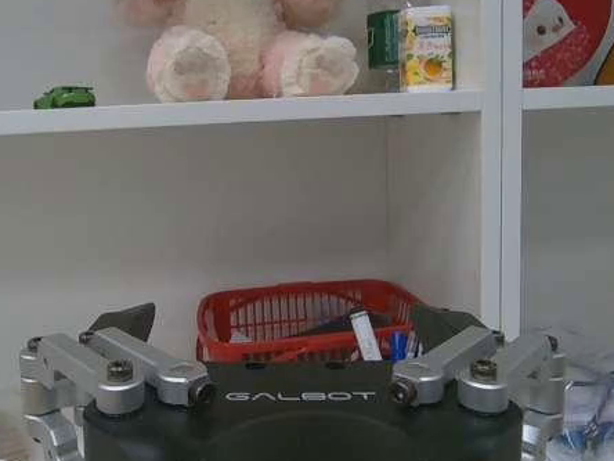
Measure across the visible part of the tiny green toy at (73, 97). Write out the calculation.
Physical size ≈ 5.3 cm
Opposite edges: (40, 97), (94, 97)
Apparent size = 94 - 40 = 54 px
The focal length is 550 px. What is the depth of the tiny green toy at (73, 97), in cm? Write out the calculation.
Depth = focal length × physical size / apparent size = 550 × 5.3 / 54 = 54.0 cm
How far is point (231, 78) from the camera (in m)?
0.546
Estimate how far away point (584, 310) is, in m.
0.784
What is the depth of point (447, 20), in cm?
50.3
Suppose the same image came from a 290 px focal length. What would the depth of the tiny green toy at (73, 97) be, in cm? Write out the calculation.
Depth = focal length × physical size / apparent size = 290 × 5.3 / 54 = 28.5 cm
